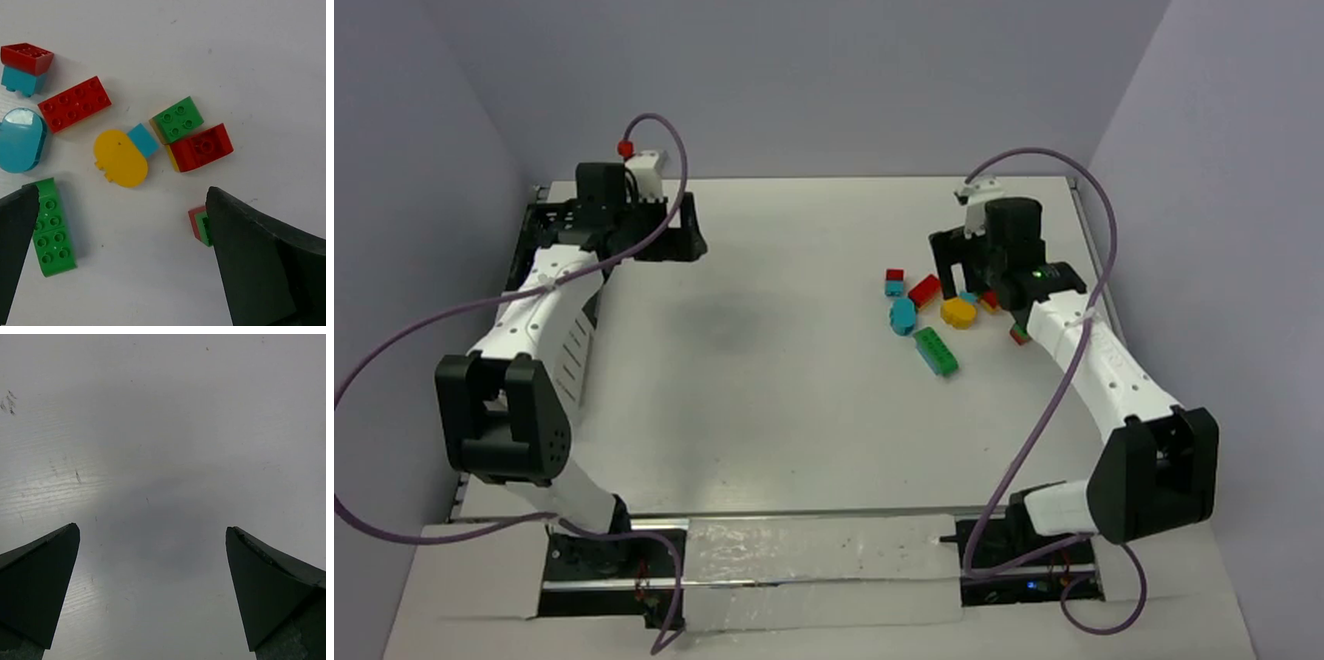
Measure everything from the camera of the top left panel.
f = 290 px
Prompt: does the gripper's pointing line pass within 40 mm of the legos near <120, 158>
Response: no

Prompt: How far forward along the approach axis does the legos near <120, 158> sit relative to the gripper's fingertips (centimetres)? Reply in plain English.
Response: In the pointing direction, the distance still to close between the jaws and the legos near <120, 158> is 10.2 cm.

